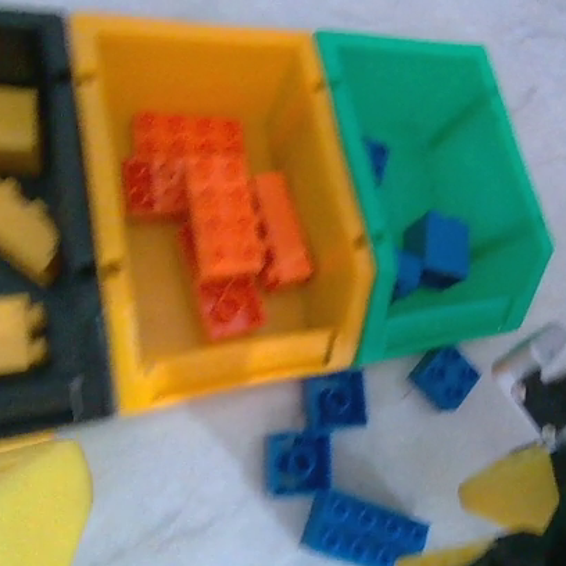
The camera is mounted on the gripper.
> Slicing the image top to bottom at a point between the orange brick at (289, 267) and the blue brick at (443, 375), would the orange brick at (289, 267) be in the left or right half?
left
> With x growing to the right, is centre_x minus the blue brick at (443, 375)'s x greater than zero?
no
